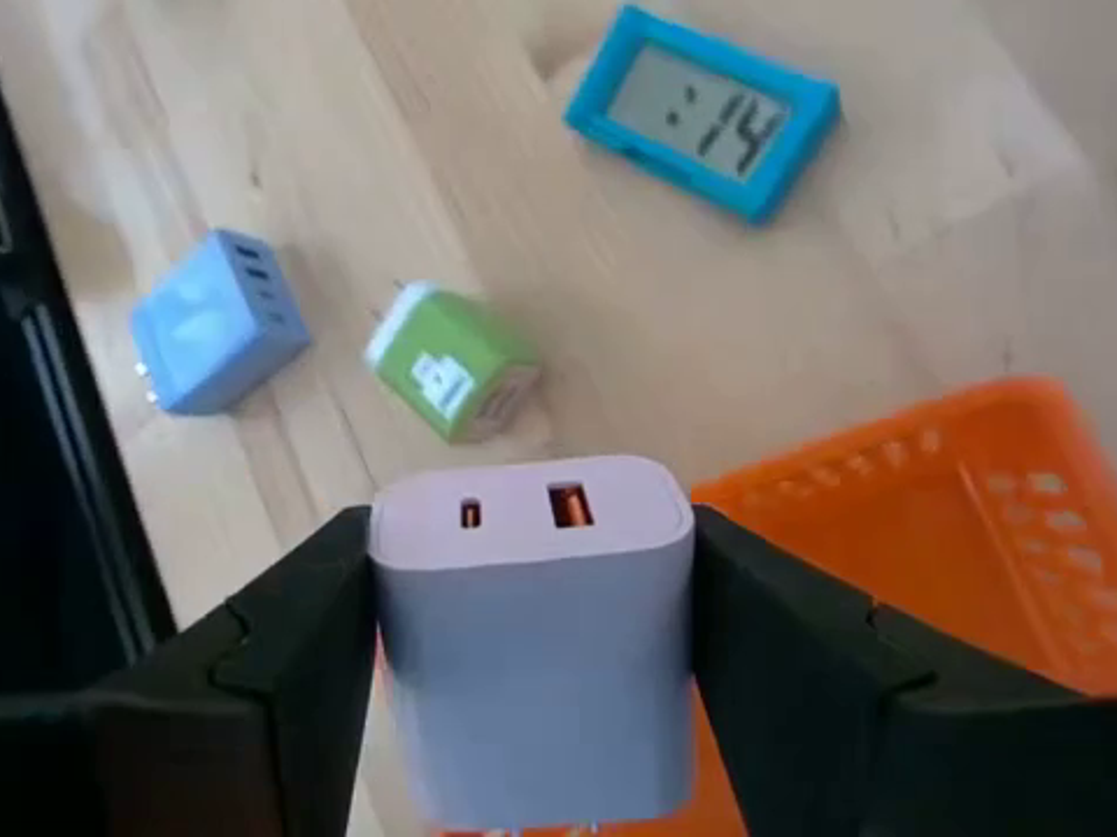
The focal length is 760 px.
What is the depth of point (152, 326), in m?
0.272
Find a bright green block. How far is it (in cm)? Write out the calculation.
Position in the image: (450, 356)
Opposite edges: (393, 305), (513, 415)
Apparent span = √((513 − 393)² + (415 − 305)²) = 163 px
Real span ≈ 4.8 cm
Distance from the camera = focal length × real span ÷ apparent span = 760 × 4.8 ÷ 163 = 22.4 cm
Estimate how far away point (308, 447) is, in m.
0.272
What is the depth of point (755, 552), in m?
0.088
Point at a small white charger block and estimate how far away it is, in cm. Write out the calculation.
Position in the image: (531, 556)
Opposite edges: (386, 653), (690, 634)
Apparent span = √((690 − 386)² + (653 − 634)²) = 305 px
Real span ≈ 3.7 cm
Distance from the camera = focal length × real span ÷ apparent span = 760 × 3.7 ÷ 305 = 9.2 cm
